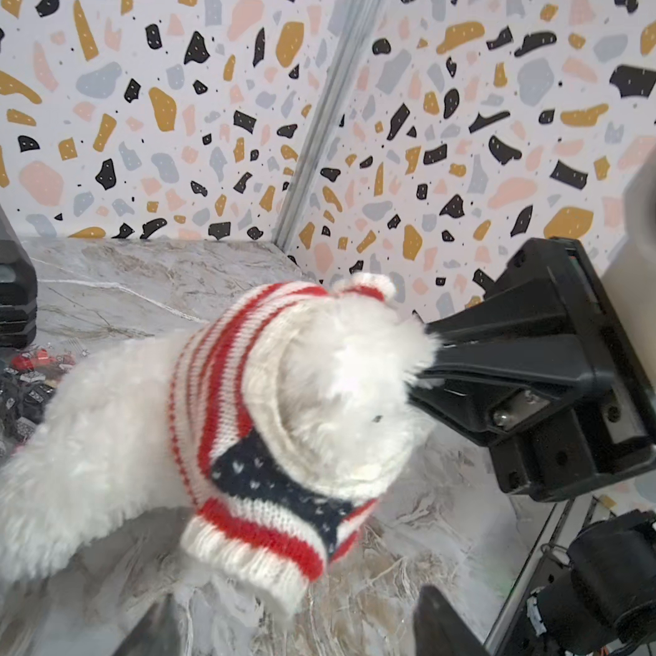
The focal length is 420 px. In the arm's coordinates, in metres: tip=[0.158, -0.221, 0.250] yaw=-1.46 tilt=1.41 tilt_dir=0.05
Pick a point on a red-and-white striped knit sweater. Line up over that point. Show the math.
Red-and-white striped knit sweater: pixel (217, 373)
Where the gripper would land: below the image
Error right in the image ~ -0.028 m
Error up in the image ~ 0.078 m
Image right, in the arm's axes = (cos(yaw), sin(yaw)) = (cos(-1.46), sin(-1.46)) = (0.111, -0.994)
Image up, in the arm's axes = (-sin(yaw), cos(yaw)) = (0.994, 0.111)
Move = error right * image right + error up * image up = -0.028 * (0.111, -0.994) + 0.078 * (0.994, 0.111) = (0.074, 0.036) m
New position = tip + move = (0.158, -0.221) + (0.074, 0.036) = (0.232, -0.185) m
Distance to move = sqrt(0.074**2 + 0.036**2) = 0.082 m
Lined up before the move (within 0.02 m)? 0.082 >= 0.02, so no
